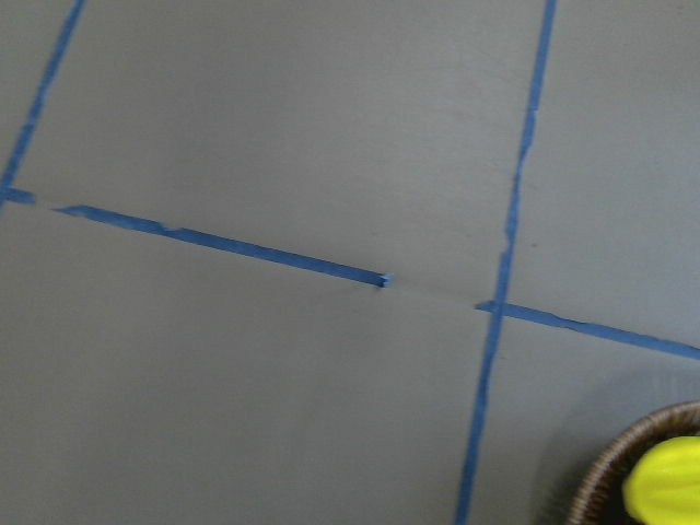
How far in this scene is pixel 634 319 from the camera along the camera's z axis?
0.407 meters

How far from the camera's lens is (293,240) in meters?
0.398

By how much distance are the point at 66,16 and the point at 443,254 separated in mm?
371

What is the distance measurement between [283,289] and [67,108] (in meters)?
0.228

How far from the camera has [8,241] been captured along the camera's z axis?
37.9 centimetres

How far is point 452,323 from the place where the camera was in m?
0.394

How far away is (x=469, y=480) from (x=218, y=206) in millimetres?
282

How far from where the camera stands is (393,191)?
41.2 centimetres

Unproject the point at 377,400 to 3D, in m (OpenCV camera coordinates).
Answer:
(0.020, 0.105, 0.378)

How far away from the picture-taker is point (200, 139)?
40.9 cm

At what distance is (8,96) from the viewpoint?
0.403 metres

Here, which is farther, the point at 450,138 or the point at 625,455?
the point at 450,138

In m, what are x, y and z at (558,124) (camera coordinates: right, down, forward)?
(0.179, -0.118, 0.438)

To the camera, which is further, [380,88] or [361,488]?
[380,88]

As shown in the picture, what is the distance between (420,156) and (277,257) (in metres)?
0.145

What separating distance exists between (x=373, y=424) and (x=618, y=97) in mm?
354

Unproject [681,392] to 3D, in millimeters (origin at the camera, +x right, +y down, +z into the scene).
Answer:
(261, 104, 398)

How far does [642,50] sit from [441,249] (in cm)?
27.3

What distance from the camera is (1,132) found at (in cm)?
39.6

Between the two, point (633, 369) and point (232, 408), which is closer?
point (232, 408)

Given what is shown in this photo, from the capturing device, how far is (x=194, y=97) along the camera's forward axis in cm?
41.6
